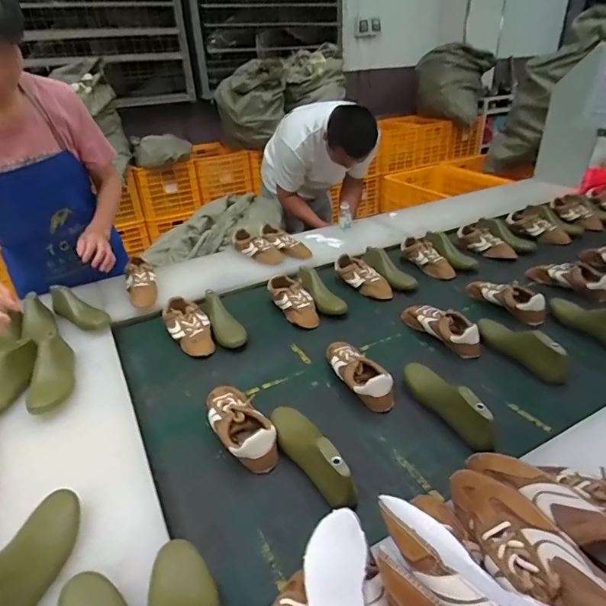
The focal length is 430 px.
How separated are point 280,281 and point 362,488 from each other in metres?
0.66

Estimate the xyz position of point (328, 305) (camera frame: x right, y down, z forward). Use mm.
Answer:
(69, 7, 1160)

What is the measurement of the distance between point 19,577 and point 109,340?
59.1cm

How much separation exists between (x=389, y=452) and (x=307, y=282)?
57.3 centimetres

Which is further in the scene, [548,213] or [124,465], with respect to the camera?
[548,213]

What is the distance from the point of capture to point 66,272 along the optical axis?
123.9 centimetres

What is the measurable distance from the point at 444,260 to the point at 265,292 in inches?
22.72

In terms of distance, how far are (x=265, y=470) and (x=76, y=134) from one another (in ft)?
3.20

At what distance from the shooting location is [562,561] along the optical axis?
1.432 ft

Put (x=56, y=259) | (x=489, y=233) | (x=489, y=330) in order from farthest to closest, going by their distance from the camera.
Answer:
1. (x=489, y=233)
2. (x=56, y=259)
3. (x=489, y=330)

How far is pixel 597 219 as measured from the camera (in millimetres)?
1841

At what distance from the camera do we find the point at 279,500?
681mm

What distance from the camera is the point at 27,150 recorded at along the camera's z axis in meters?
1.04

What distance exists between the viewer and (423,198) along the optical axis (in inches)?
87.27

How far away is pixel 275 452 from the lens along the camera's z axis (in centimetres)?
73.6

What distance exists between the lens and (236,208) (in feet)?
6.30

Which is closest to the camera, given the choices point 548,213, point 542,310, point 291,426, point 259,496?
point 259,496

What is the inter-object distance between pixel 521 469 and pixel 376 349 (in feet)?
1.63

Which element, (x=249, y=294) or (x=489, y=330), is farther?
(x=249, y=294)

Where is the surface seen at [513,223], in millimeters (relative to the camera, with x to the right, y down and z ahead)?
(798, -303, 1634)

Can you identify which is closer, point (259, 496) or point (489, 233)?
point (259, 496)

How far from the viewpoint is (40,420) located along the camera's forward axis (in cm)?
78.8

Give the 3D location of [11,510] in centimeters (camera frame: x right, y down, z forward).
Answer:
(-43.2, 30.9, 63.9)
